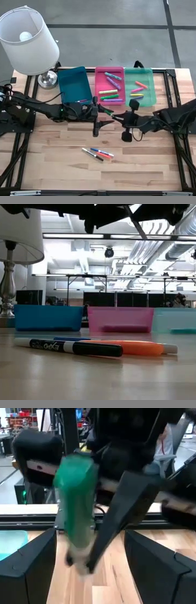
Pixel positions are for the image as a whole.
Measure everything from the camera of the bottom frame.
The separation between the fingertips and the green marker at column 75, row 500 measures 27 millimetres.
